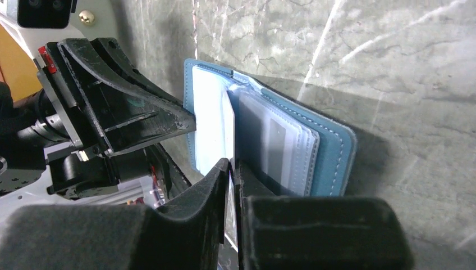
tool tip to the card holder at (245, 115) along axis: 14 mm
